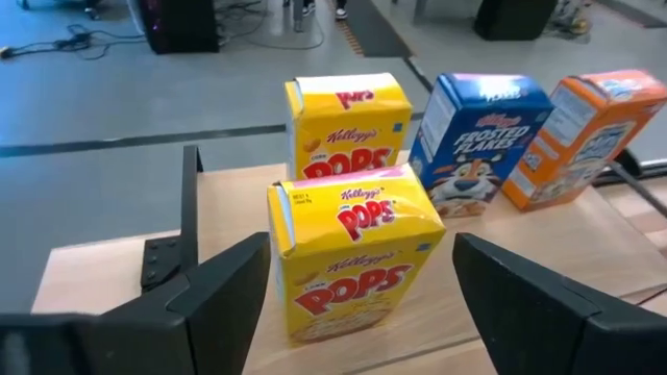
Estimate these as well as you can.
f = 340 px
How far forward along the gripper's axis does the yellow cereal box seen at (357,228) sit relative to the gripper's fingertips?
1. 3.0 cm 2. 1.7 cm 3. 0.5 cm 4. 1.0 cm
1
Where is the yellow cereal box seen at (357,228) left-right relative to the gripper fingers, and how far?
left by 0.1 cm
distance left right from fingers to the orange box seen at (608,103)?
1. left by 18.1 cm 2. right by 18.1 cm
2
Determine whether the gripper is lined up with the blue box seen at (487,113) to a tolerance of 4 cm.
1. No 2. Yes
1
Given the wrist camera frame, should the end effector be moved up or down to point directly at the orange box seen at (608,103)?
1. up 2. down
1
